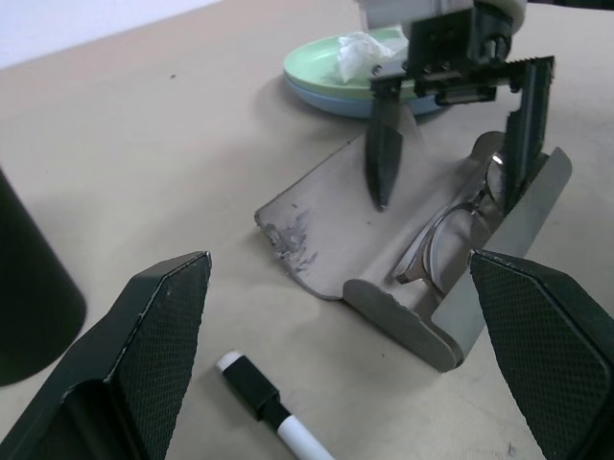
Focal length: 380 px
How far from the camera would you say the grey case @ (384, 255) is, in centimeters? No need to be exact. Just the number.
21
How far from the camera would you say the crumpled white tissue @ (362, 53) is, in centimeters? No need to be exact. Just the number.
33
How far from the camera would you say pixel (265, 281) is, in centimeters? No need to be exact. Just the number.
20
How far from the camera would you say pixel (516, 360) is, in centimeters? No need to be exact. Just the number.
8
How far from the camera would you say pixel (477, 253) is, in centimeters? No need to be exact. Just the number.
10
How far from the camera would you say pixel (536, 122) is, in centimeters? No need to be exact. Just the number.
18
